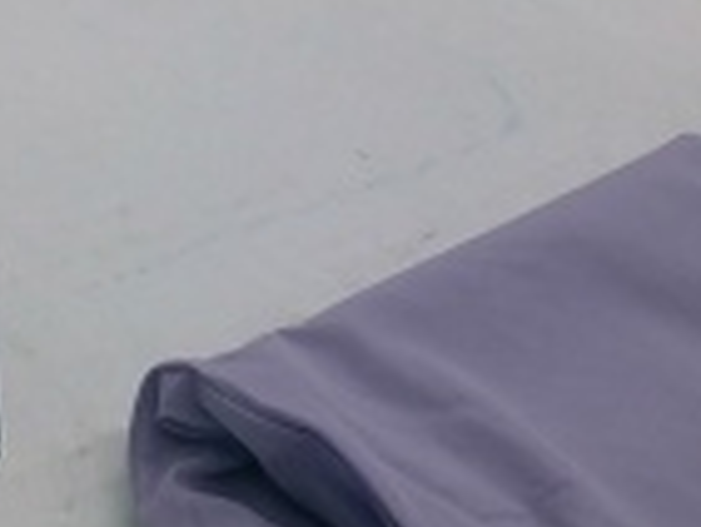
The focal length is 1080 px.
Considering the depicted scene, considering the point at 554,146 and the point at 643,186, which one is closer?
the point at 643,186

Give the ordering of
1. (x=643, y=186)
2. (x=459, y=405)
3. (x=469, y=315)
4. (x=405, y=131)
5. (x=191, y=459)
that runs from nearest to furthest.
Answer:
(x=191, y=459)
(x=459, y=405)
(x=469, y=315)
(x=643, y=186)
(x=405, y=131)

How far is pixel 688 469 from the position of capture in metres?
0.228

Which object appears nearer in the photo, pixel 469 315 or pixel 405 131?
pixel 469 315

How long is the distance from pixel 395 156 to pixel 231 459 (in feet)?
0.477

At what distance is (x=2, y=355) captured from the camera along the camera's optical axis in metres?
0.223

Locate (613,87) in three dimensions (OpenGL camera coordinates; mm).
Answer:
(91, 62, -385)

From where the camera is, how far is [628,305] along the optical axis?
0.260 metres

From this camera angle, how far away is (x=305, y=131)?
0.320 metres

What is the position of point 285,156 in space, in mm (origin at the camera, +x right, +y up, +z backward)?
(-19, 30, -306)

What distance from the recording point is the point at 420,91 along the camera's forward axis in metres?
0.353

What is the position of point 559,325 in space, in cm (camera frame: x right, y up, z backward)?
(4.8, -1.4, -25.5)

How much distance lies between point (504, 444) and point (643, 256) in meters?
0.081

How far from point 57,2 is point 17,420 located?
0.193 m

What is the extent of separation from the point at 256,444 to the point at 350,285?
0.084 meters

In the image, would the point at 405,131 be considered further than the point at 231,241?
Yes

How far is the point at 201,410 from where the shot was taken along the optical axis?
19.2cm

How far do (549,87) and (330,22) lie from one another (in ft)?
0.261

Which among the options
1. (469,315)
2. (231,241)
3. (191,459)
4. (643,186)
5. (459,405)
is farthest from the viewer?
(643,186)

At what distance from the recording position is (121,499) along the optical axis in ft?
0.652

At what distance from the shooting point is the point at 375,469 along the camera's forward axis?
0.180 metres

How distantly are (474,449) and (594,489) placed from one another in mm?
23

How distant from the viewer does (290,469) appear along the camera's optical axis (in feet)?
0.608
